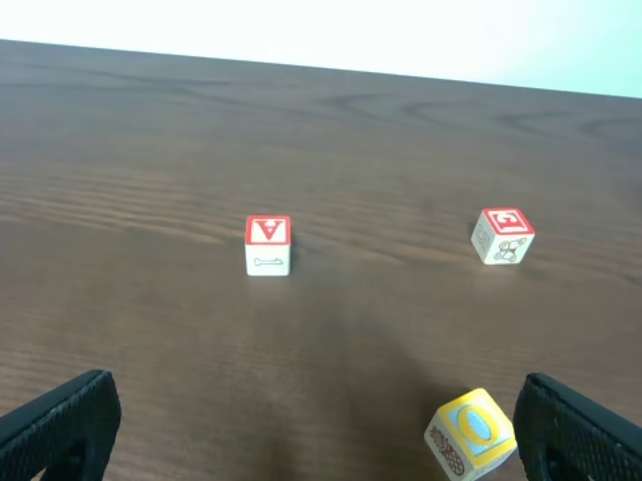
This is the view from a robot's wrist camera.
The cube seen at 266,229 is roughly 1.1 inches across.
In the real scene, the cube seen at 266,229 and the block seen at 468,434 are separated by 6.8 inches, point to point.
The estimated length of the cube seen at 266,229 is 1.7 inches.
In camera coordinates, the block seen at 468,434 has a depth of 7.9 inches.
